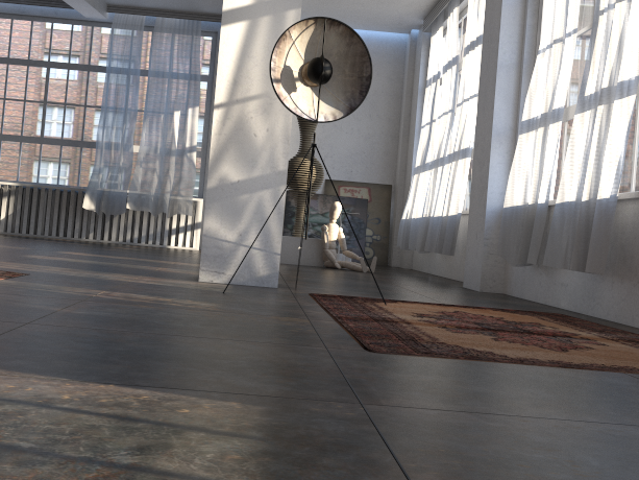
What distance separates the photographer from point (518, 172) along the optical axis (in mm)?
8406

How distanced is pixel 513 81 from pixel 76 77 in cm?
885

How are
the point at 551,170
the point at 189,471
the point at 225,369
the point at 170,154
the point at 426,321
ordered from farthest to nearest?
the point at 170,154 > the point at 551,170 > the point at 426,321 > the point at 225,369 > the point at 189,471

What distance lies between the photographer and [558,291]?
7.50 meters

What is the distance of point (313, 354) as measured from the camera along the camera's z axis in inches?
127

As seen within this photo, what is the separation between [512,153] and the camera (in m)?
9.07

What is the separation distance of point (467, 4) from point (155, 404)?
11.5 metres

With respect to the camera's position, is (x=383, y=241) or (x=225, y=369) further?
(x=383, y=241)

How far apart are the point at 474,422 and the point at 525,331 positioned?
2.73 meters

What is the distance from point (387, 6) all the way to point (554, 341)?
34.1 feet

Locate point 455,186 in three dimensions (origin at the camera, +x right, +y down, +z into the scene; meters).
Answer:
(1.60, -0.64, 10.97)

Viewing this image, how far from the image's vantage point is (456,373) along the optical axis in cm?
307

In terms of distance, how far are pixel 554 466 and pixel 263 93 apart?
5.29 metres

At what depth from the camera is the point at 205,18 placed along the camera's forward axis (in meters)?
15.3

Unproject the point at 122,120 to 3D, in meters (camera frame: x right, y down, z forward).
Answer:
(-3.32, -2.01, 15.38)

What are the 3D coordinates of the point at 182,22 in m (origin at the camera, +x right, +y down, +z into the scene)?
(-2.31, -3.67, 15.38)

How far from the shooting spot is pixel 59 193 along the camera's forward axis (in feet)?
49.8

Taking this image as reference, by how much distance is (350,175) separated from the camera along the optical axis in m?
15.8

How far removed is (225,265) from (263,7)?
194 centimetres

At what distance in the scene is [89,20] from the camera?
15451 millimetres

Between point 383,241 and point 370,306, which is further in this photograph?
point 383,241

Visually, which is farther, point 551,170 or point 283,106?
point 551,170

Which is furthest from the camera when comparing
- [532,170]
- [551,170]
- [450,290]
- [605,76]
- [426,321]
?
[450,290]
